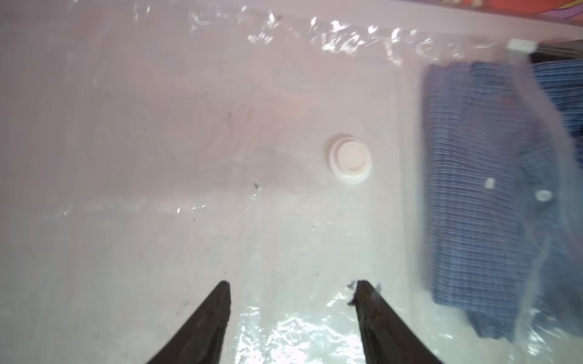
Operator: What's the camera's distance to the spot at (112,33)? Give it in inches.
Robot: That's 9.7 in.
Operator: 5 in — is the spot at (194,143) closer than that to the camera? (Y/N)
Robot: N.
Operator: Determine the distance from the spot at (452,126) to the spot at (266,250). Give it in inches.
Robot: Approximately 11.6 in.
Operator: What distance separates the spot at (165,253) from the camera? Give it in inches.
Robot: Somewhere near 8.2 in.
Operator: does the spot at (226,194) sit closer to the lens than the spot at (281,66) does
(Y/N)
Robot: Y.
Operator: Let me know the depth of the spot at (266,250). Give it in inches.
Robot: I'd say 8.7 in.
